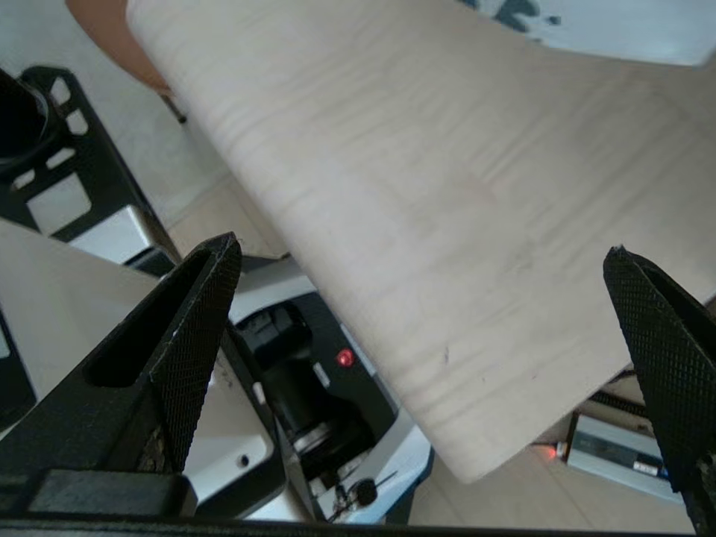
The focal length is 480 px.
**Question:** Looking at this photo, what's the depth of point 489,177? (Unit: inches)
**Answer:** 12.4 inches from the camera.

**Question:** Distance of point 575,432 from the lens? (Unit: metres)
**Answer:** Around 0.979 metres.

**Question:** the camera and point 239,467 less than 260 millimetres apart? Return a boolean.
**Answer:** False

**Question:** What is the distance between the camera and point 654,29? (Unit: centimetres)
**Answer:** Approximately 13.5 centimetres.

